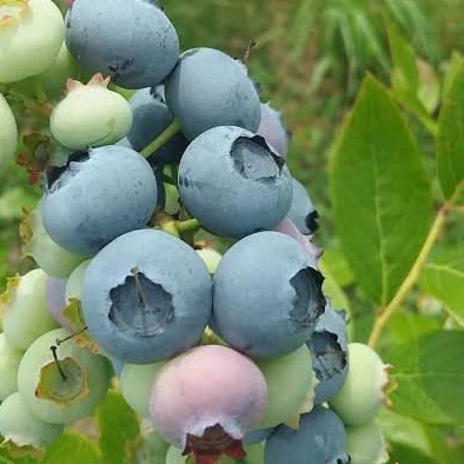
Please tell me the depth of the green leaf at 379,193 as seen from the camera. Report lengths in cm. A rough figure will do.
24 centimeters
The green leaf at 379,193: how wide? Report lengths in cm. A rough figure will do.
2 centimeters
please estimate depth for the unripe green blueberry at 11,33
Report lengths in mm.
164 millimeters
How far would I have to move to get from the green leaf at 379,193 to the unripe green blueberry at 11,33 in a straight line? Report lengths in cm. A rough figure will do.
10 centimeters
